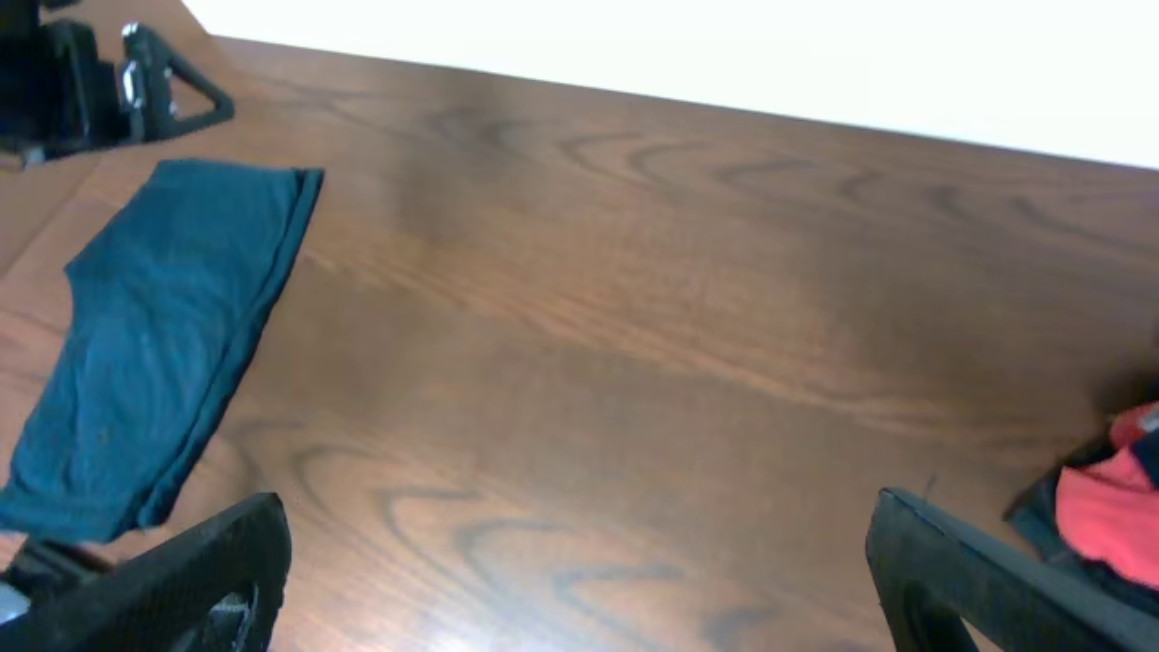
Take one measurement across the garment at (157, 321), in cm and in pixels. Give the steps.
True size ≈ 50.8 cm
Edges: (73, 540), (219, 161)
Size in pixels = √((219 − 73)² + (540 − 161)²) = 406 px
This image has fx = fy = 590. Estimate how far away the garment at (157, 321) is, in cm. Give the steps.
Depth = focal length × true size ÷ size in pixels = 590 × 50.8 ÷ 406 = 73.8 cm
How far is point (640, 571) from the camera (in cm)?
51.6
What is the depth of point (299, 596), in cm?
56.0
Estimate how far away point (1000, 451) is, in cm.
50.5
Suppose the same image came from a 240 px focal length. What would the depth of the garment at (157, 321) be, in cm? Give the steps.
Depth = focal length × true size ÷ size in pixels = 240 × 50.8 ÷ 406 = 30.0 cm
